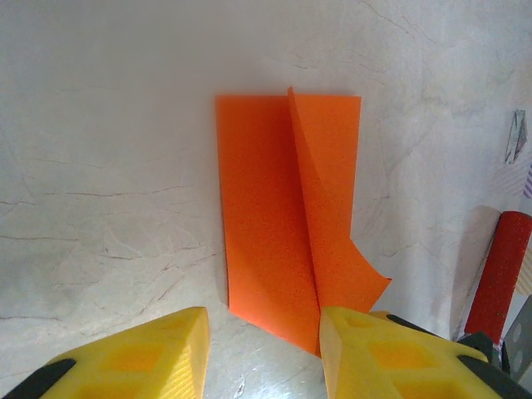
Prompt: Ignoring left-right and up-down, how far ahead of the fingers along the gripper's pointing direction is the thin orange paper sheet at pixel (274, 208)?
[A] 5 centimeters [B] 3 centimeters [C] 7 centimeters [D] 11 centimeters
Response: [C]

